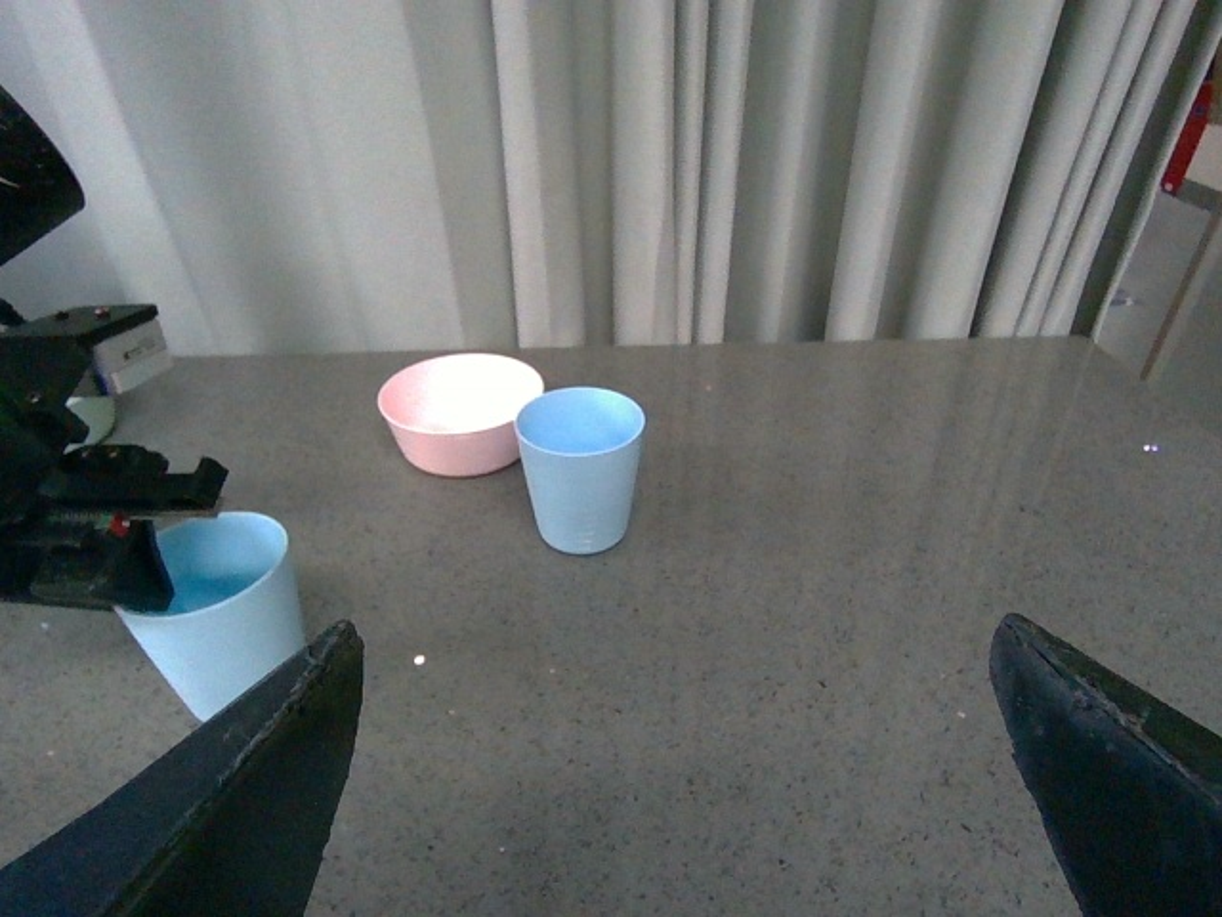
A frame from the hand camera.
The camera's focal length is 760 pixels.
Q: How wide does the cup near (579, 434) measure?
A: 6.4 centimetres
Q: Figure out the length of the cup near (579, 434).
A: 10.3 centimetres
Q: Along the viewing direction, how far away is the cup near (579, 434)?
A: 49.0 centimetres
